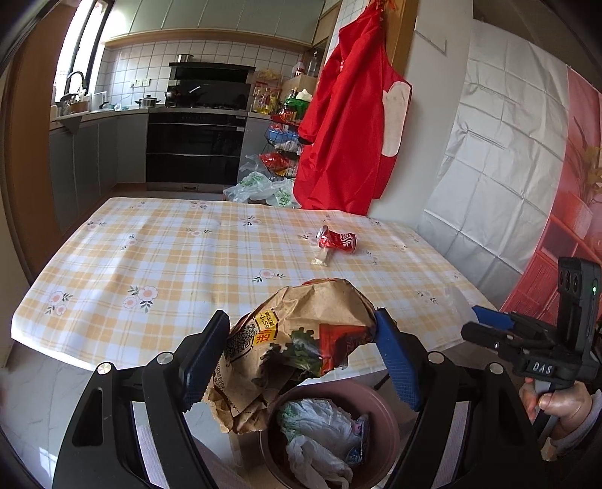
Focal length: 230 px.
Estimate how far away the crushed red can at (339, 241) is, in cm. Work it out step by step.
Real span ≈ 10.4 cm
Edges: (316, 234), (356, 246)
Apparent span = √((356 - 316)² + (246 - 234)²) = 42 px
Distance from the camera = focal length × real span / apparent span = 230 × 10.4 / 42 = 57.0 cm
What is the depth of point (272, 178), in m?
1.49
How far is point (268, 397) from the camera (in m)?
0.09
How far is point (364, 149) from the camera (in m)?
0.71
